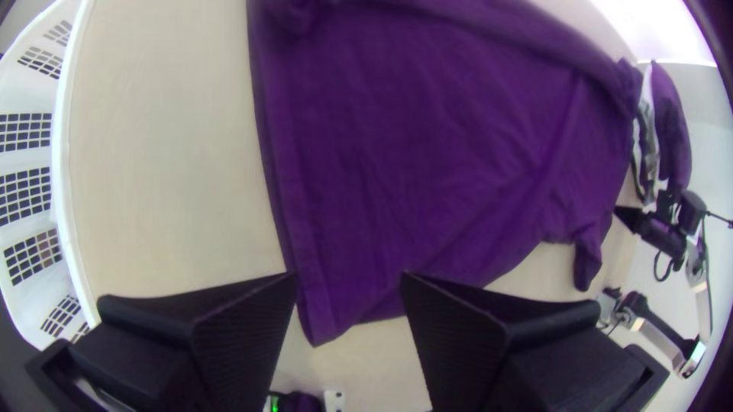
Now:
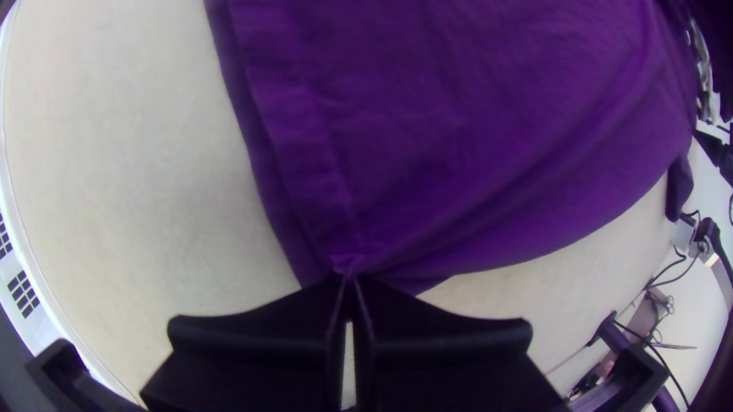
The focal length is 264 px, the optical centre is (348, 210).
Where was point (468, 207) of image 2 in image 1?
[364, 274]
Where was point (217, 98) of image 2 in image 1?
[256, 207]
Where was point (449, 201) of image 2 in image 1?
[354, 271]
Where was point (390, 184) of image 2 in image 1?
[327, 259]
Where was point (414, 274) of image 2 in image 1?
[334, 303]
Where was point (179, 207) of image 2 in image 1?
[225, 251]
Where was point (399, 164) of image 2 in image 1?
[332, 251]
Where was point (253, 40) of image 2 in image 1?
[276, 183]
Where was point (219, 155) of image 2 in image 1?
[252, 232]
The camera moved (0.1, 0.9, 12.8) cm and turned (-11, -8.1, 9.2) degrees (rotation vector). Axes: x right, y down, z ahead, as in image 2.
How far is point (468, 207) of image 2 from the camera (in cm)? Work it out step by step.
Same point in image 1: (364, 274)
Lens distortion: too large to triangulate
Depth by eye: about 10.5 cm
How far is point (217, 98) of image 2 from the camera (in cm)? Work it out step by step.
Same point in image 1: (256, 207)
Lens distortion: too large to triangulate
Depth by eye: about 8.3 cm
